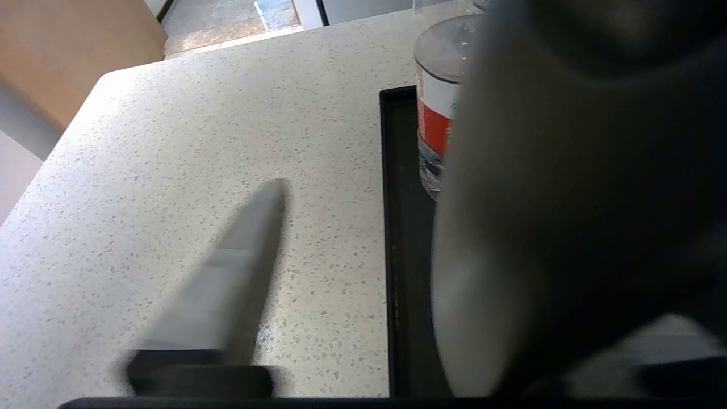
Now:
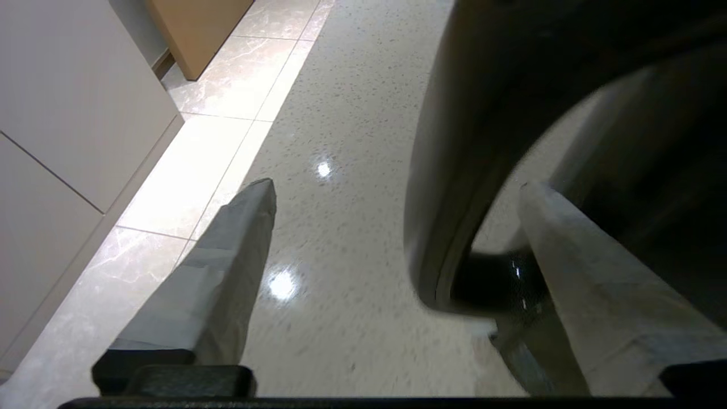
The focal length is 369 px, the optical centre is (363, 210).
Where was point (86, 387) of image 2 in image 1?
out of view
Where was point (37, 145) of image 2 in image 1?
out of view
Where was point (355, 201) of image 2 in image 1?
[68, 246]
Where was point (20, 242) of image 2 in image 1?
out of view
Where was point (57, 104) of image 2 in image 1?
out of view
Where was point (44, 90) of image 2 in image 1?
out of view
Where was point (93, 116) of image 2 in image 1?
out of view
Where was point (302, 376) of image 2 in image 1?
out of view
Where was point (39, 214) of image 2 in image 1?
out of view
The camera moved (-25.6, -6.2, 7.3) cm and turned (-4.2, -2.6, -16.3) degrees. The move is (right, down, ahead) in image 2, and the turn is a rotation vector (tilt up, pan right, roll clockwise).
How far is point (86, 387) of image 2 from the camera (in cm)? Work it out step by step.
In image 1: out of view, so can't triangulate
Depth by eye ~ 107.4 cm
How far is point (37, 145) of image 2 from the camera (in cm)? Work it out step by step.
In image 1: out of view, so can't triangulate
Depth by eye ~ 104.6 cm
